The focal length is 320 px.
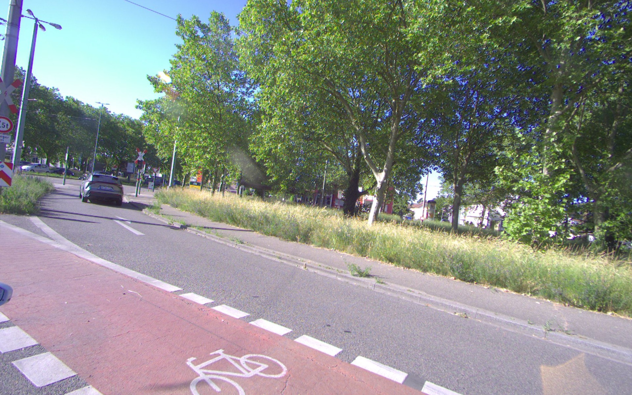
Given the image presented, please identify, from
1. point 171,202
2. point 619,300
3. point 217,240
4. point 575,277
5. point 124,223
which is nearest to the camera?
point 619,300

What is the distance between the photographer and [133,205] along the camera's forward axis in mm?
20052

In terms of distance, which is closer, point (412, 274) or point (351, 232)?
point (412, 274)

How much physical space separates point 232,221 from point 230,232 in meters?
1.94

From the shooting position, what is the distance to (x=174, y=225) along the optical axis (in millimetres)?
13548

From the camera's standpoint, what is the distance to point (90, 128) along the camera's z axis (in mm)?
70982

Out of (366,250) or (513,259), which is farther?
(366,250)

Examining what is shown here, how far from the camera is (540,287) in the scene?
713 centimetres

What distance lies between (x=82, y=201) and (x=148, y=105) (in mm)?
7613

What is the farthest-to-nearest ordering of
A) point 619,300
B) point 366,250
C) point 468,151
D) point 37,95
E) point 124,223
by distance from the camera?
point 37,95 → point 468,151 → point 124,223 → point 366,250 → point 619,300

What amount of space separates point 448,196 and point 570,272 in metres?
44.9

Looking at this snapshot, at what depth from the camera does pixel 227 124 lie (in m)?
28.5

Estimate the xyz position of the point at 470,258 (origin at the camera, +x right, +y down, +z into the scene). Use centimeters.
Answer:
(392, 130, 833)

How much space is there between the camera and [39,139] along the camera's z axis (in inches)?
2377

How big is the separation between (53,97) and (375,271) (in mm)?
88041

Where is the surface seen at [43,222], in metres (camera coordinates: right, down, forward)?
(-8.08, 0.46, 9.58)

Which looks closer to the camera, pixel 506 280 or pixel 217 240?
pixel 506 280

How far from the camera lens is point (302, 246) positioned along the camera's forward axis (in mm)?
10973

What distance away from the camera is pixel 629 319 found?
621cm

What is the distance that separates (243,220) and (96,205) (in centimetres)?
939

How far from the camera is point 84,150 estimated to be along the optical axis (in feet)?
227

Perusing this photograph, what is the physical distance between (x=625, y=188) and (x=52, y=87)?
92044 mm

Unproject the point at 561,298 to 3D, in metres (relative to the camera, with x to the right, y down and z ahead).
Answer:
(5.17, 1.87, 6.87)
